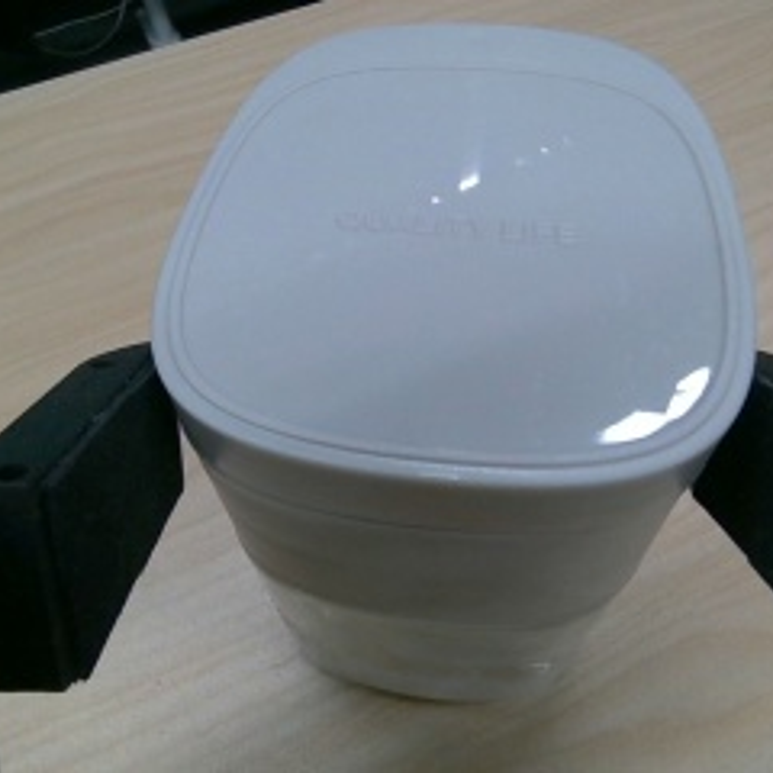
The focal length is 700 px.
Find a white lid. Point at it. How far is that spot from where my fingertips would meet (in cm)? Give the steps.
Where the fingertips would meet: at (458, 399), depth ~ 11.2 cm
White lid: at (455, 285), depth ~ 8.5 cm
Ahead = object depth - fingertip depth = 8.5 - 11.2 = -2.7 cm
Right of the fingertips ~ -0.3 cm
Down from the fingertips ~ -1.4 cm
Total distance = sqrt(ahead**2 + right**2 + down**2) = sqrt((-2.7)**2 + (-0.3)**2 + (-1.4)**2) = 3.1 cm
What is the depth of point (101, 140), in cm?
29.7
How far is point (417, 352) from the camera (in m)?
0.081
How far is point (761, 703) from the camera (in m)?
0.163
